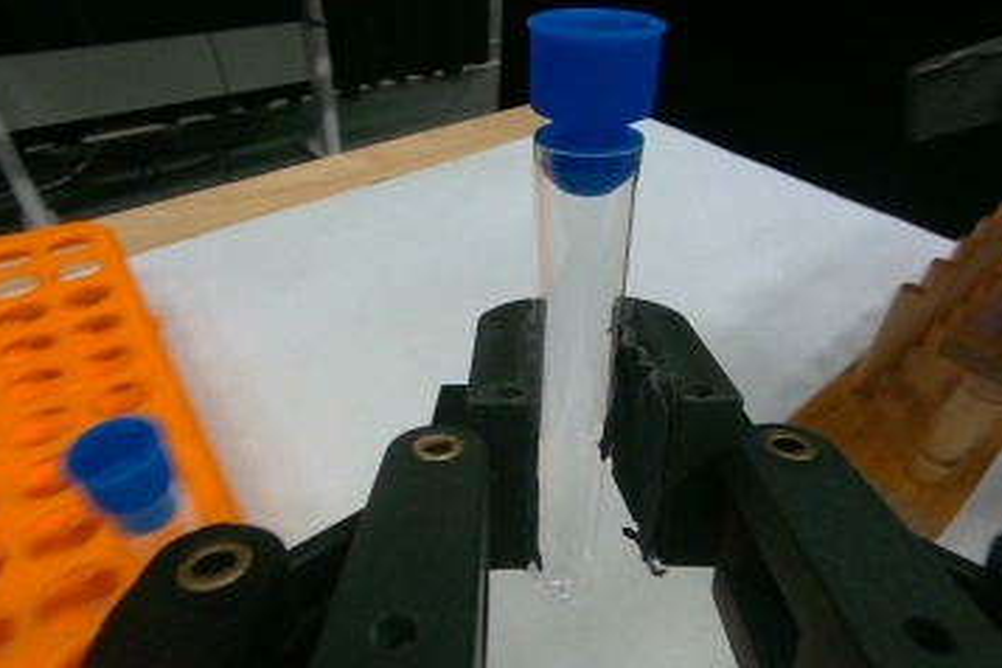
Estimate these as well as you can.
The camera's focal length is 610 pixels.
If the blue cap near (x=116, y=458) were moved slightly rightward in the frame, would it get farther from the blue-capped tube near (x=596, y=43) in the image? no
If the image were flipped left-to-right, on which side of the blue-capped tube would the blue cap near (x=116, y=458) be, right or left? right
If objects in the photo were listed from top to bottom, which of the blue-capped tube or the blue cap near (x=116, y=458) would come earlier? the blue-capped tube
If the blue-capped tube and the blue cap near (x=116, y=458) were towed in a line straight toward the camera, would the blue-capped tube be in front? yes
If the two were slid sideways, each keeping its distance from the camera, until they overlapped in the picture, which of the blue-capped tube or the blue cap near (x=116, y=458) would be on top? the blue-capped tube
